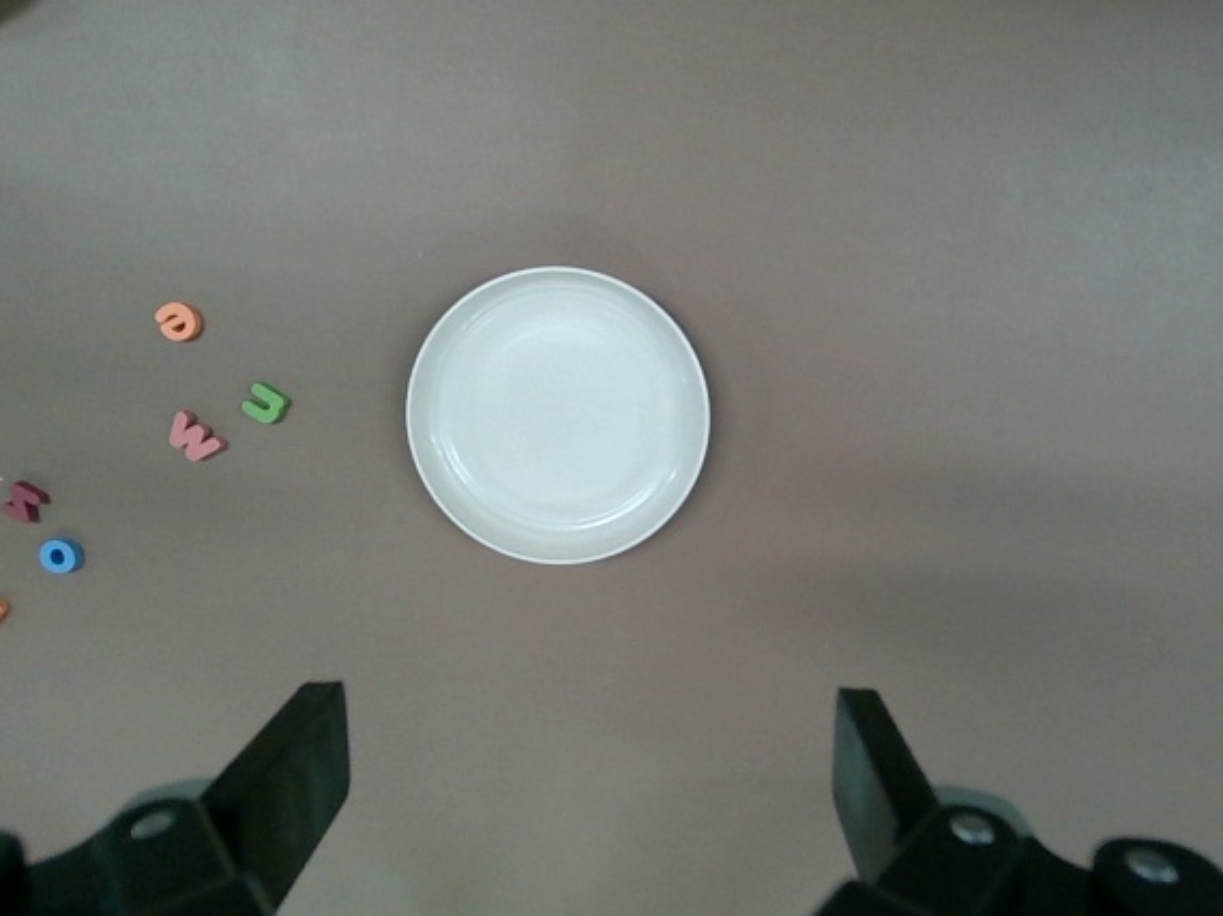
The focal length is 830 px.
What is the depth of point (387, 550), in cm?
58.8
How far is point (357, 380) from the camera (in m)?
0.567
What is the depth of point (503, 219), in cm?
54.7
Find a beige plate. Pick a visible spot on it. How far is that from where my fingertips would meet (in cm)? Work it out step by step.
Where the fingertips would meet: at (598, 706), depth ≈ 16.4 cm
Beige plate: at (445, 477), depth ≈ 56.4 cm
Ahead = object depth - fingertip depth = 56.4 - 16.4 = 40.0 cm
Right of the fingertips ≈ -13.1 cm
Down from the fingertips ≈ -1.0 cm
Straight-line distance = √(ahead² + right² + down²) = √(40.0² + (-13.1)² + (-1.0)²) = 42.1 cm
